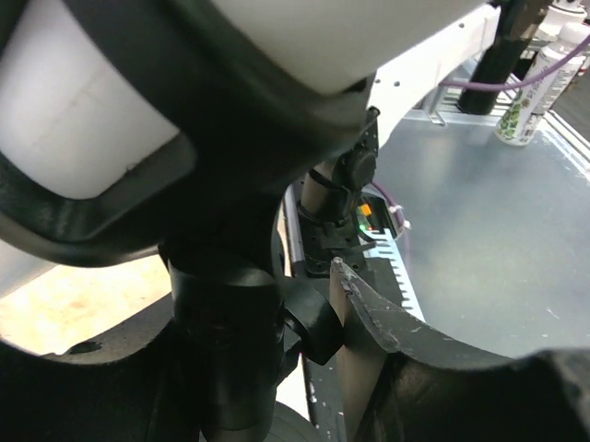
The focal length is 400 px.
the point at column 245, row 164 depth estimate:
6cm
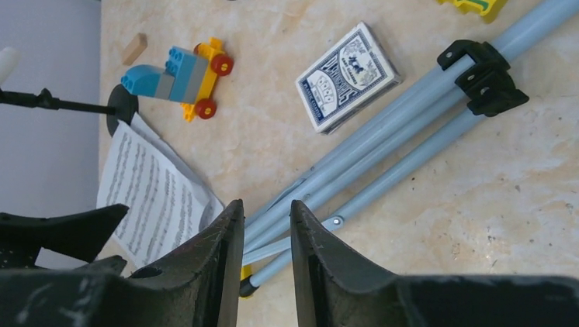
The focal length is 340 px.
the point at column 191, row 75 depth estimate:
42cm
